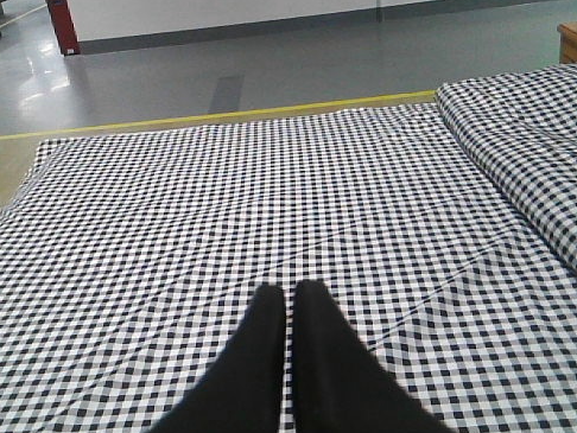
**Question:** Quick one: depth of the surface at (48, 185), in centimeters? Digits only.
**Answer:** 132.3

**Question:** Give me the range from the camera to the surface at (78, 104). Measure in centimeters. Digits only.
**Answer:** 367.9

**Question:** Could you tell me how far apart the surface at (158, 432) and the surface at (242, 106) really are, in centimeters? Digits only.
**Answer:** 320.6

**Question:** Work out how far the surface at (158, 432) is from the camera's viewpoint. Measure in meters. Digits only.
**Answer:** 0.070

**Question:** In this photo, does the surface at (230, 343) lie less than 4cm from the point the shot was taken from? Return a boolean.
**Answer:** False

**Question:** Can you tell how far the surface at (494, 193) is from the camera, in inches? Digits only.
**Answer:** 40.6

